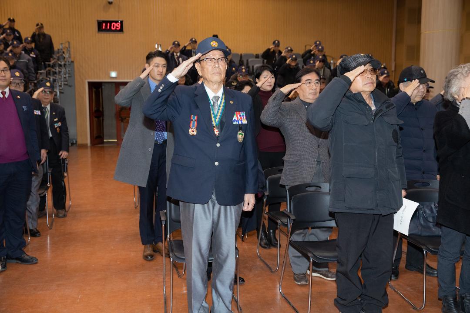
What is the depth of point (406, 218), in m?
2.869
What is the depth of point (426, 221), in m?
3.383
